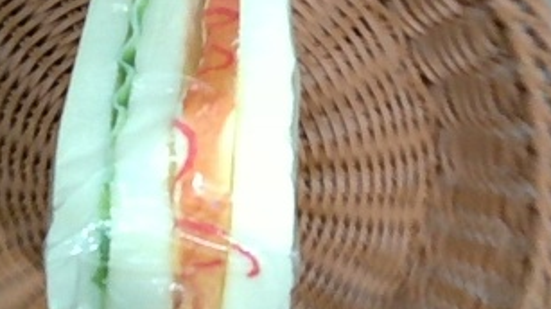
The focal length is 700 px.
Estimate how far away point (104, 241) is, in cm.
13.4
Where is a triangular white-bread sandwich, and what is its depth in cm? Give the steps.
Pixel: (169, 256)
Opposite edges: (47, 244), (293, 246)
Size in the image = sqrt((293 - 47)**2 + (246 - 244)**2) = 246 px
True size ~ 4.8 cm
Distance from the camera = focal length * true size / size in the image = 700 * 4.8 / 246 = 13.7 cm
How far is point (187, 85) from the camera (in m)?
0.15
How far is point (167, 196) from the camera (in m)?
0.14
